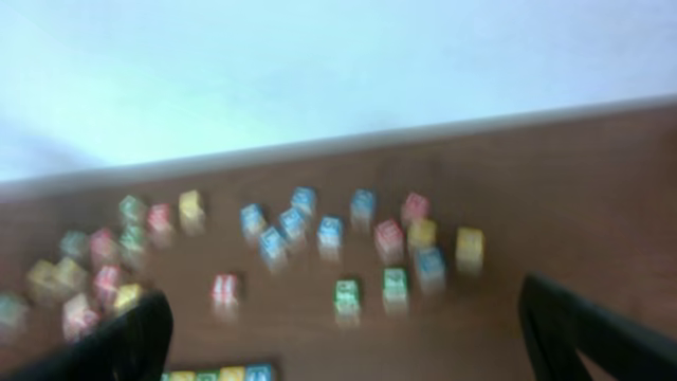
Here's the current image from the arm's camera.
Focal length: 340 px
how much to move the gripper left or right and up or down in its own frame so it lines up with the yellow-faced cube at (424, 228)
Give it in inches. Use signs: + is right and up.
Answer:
4.8, -7.0
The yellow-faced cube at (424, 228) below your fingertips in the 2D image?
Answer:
no
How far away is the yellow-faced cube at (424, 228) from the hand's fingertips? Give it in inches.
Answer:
15.9
